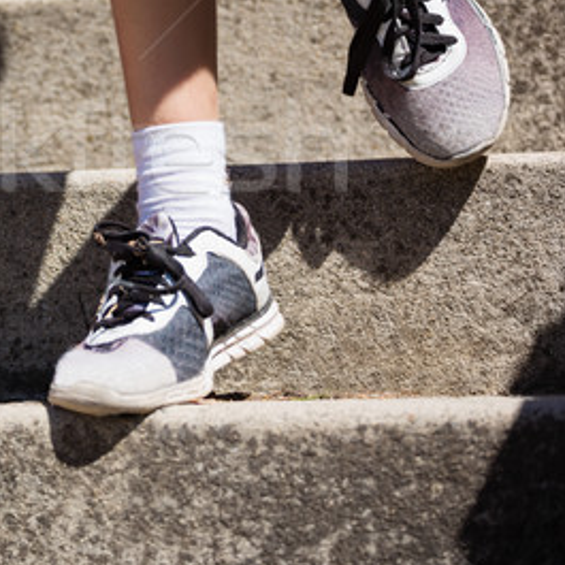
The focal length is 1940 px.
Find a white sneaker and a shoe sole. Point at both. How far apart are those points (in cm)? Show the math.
White sneaker: at (167, 318), depth: about 118.9 cm
Shoe sole: at (184, 389), depth: about 117.0 cm
Difference in the image plane: about 4.2 cm
Depth difference = 118.9 - 117.0 = 1.9 cm
Total distance = sqrt(difference in the image plane^2 + depth difference^2) = sqrt(4.2^2 + 1.9^2) = 4.6 cm
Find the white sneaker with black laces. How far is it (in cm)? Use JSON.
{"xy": [406, 26], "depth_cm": 130.8}
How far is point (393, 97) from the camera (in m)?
1.311
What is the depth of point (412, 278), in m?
1.310
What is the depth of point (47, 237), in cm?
136.1
